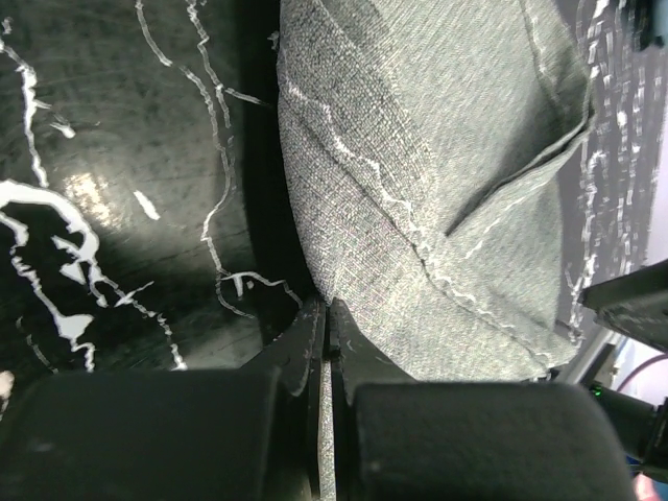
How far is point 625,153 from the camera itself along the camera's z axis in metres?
0.439

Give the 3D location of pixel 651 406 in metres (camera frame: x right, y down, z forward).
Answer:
(0.343, 0.165, 0.436)

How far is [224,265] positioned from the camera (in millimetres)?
142

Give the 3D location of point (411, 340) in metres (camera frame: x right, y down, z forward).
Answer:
(0.038, 0.043, 0.203)

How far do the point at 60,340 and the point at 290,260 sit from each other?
0.262ft

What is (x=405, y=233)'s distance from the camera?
17.0cm

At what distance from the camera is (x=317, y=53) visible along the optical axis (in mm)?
124

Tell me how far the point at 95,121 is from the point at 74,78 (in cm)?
1.1

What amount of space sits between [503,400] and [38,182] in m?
0.117

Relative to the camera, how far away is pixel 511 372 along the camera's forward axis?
253 mm

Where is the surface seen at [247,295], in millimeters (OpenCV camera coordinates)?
(-32, 15, 151)

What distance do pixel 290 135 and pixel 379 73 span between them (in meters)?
0.035

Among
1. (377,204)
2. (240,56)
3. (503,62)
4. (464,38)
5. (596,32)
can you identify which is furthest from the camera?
(596,32)

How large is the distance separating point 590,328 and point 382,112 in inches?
17.88

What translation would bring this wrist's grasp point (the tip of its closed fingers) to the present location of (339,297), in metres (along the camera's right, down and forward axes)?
(0.004, -0.003, 0.007)

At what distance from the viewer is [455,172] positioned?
0.709ft

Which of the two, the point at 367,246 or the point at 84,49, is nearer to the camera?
the point at 84,49

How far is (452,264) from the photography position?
0.213 m

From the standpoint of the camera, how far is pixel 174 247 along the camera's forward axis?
0.129 meters

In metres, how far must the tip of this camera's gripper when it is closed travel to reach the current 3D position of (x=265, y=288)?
0.026

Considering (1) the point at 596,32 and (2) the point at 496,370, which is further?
(1) the point at 596,32

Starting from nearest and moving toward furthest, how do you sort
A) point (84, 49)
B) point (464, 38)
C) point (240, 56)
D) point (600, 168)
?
point (84, 49) → point (240, 56) → point (464, 38) → point (600, 168)

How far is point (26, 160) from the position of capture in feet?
0.329

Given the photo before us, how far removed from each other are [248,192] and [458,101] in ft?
0.425

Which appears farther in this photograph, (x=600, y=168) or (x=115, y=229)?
(x=600, y=168)

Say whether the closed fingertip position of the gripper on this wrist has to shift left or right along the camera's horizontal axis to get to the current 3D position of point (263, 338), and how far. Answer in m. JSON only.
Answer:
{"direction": "left", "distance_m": 0.026}

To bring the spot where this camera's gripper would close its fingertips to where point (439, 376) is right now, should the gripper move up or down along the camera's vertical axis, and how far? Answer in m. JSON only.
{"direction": "down", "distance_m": 0.046}
